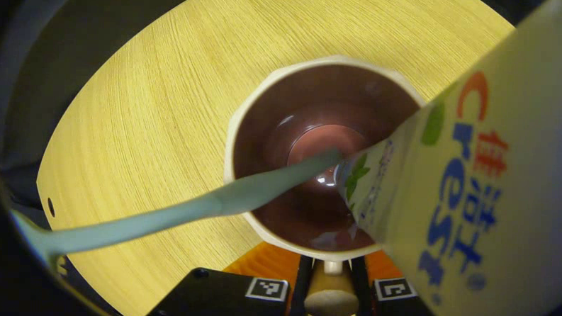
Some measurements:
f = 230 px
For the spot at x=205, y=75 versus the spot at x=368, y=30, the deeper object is the spot at x=205, y=75.
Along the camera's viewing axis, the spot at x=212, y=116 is 27 cm out.
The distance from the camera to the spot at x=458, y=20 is 20 cm.
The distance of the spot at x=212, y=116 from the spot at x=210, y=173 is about 8 cm.
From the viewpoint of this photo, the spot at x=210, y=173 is 26 cm away.
